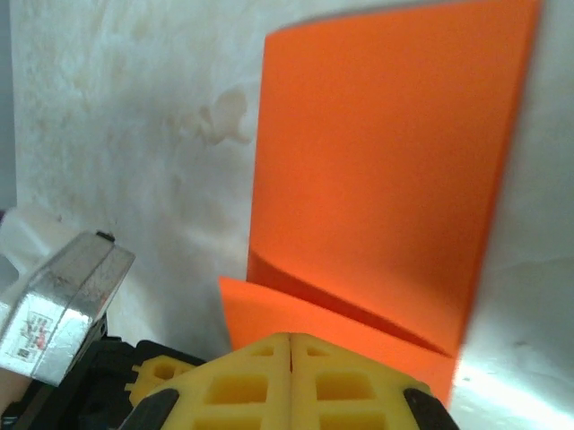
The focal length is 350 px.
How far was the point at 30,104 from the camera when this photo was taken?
448mm

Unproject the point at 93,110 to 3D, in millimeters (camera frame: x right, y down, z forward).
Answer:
(-167, -94, 302)

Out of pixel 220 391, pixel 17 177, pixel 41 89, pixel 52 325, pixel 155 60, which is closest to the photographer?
pixel 220 391

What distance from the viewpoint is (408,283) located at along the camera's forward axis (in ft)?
0.39

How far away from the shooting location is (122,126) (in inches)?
10.42

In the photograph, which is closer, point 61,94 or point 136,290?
point 136,290

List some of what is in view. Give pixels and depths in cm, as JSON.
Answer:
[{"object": "paper", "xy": [386, 161], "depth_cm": 12.0}]

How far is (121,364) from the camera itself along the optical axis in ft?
0.54

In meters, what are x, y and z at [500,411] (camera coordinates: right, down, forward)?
(0.062, 0.056, 0.101)

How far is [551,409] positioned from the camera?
93mm

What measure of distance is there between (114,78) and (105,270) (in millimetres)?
200

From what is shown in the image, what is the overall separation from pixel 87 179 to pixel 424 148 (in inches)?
12.25

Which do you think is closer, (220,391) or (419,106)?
(220,391)

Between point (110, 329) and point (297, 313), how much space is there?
0.23 meters

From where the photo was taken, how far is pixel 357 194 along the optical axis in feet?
0.42

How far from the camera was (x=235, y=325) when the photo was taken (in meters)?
0.17

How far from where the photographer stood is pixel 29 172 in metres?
0.47

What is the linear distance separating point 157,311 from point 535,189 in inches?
8.99
